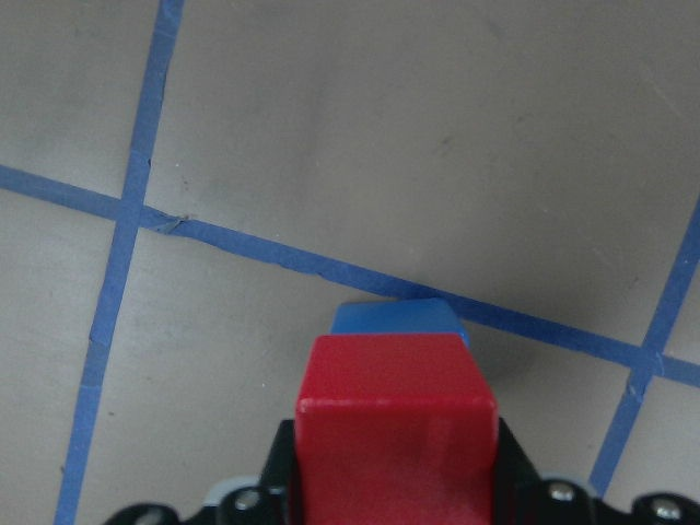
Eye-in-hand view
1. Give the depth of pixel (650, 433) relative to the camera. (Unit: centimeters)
Approximately 22.8 centimeters.
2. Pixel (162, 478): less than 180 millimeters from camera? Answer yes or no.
no
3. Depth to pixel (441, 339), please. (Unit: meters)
Close to 0.164 meters.
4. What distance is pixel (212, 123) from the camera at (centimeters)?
Depth: 21.4 centimeters.
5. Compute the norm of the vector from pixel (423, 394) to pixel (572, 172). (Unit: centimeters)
It comes to 13.3 centimeters.
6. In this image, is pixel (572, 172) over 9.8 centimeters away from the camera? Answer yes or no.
yes
